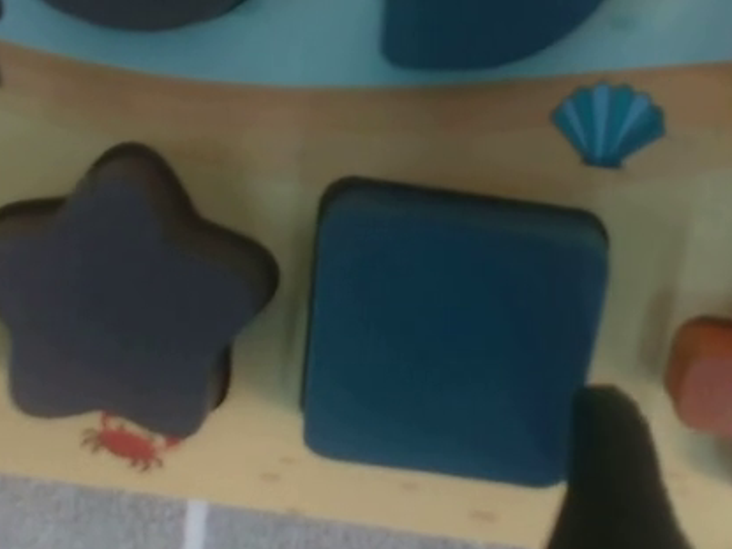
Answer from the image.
point (445,97)/point (256,463) farther from lens ... Point (256,463)
distance from camera to point (713,188) ... 12.8 centimetres
camera range to point (484,403) ... 13.3 centimetres
